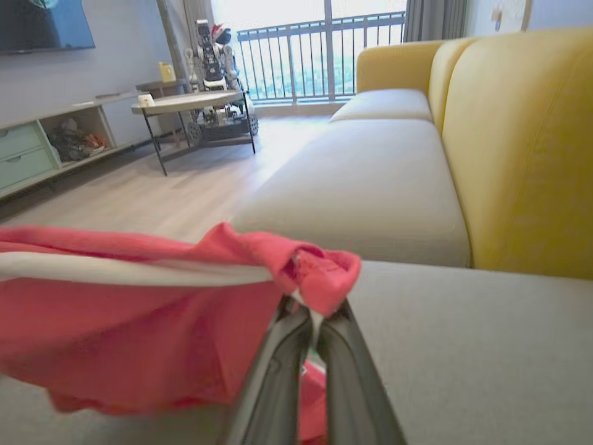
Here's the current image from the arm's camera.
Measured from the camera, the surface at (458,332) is 0.34 m away.
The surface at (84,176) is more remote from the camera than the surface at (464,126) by 1.51 m.
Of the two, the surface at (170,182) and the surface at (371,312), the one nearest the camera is the surface at (371,312).
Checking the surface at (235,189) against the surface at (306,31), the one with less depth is the surface at (235,189).
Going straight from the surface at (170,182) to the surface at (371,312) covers 1.82 m.
